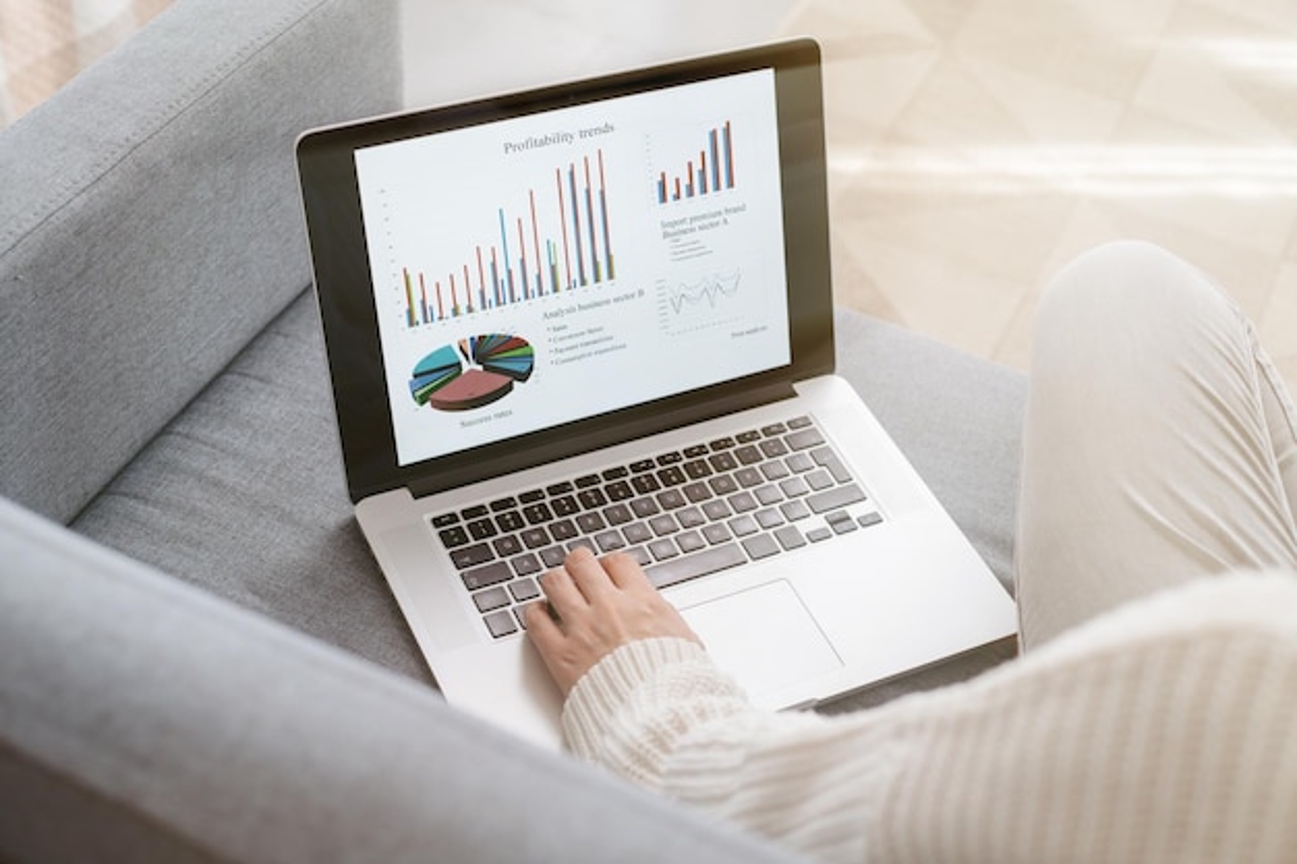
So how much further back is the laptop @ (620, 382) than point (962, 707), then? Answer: 44 centimetres.
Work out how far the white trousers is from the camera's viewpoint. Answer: 137 centimetres.
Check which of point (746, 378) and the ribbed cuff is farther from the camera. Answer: Point (746, 378).
